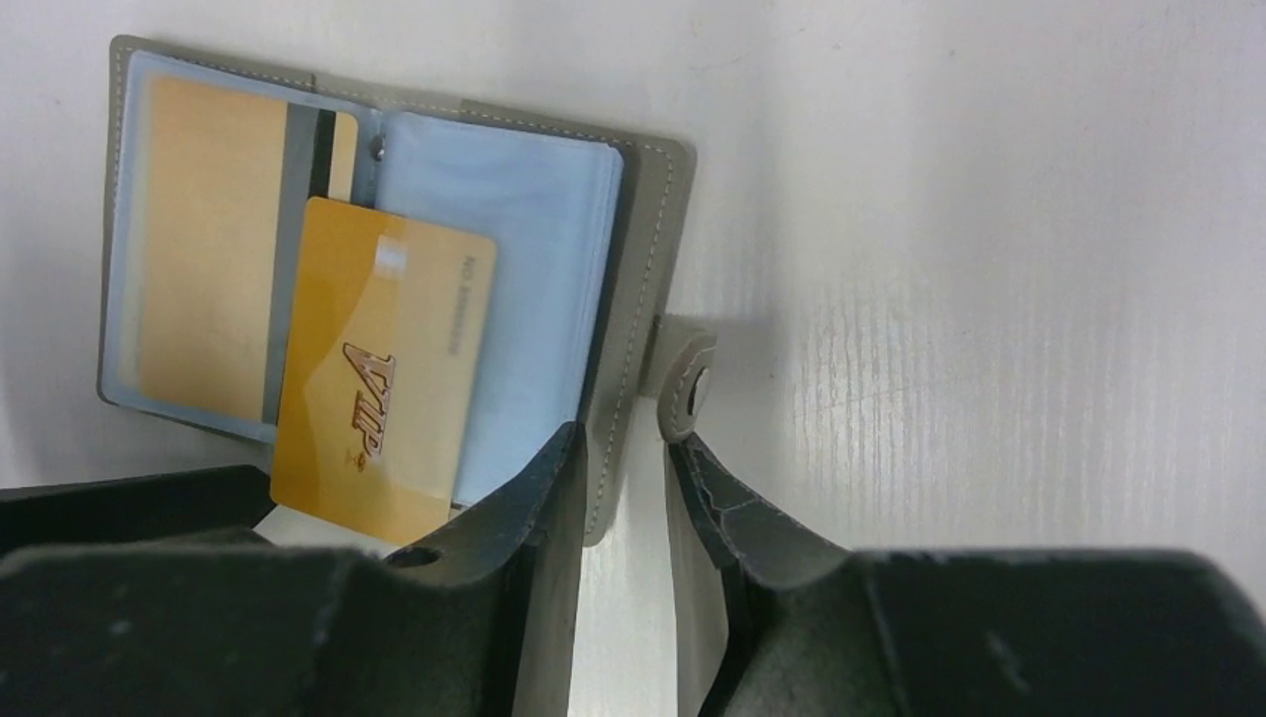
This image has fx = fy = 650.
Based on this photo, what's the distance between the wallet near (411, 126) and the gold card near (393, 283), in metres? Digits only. 0.039
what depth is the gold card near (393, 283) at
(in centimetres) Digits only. 16.1
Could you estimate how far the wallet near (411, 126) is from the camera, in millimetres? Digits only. 158
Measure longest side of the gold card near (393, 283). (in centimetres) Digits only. 8.4
